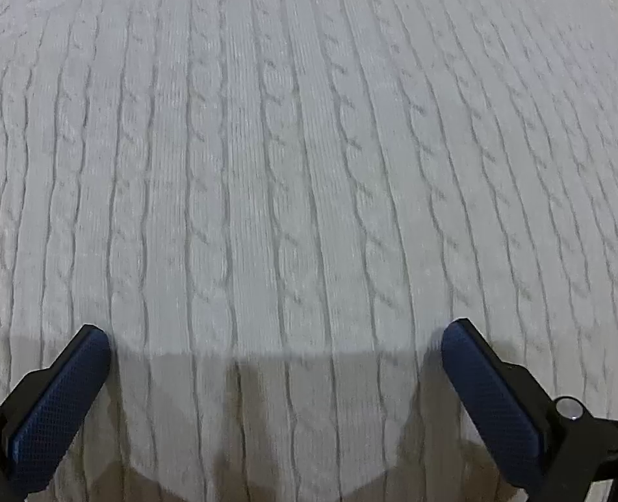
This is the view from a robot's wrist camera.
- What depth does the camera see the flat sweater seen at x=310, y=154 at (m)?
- 0.130 m.
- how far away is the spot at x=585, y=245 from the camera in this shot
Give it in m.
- 0.131 m.
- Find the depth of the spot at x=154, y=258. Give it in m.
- 0.113 m.
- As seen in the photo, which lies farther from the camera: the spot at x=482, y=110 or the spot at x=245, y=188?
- The spot at x=482, y=110.
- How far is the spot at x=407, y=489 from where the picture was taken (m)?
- 0.100 m.
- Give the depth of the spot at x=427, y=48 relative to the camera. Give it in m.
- 0.155 m.
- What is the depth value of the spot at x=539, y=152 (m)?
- 0.142 m.
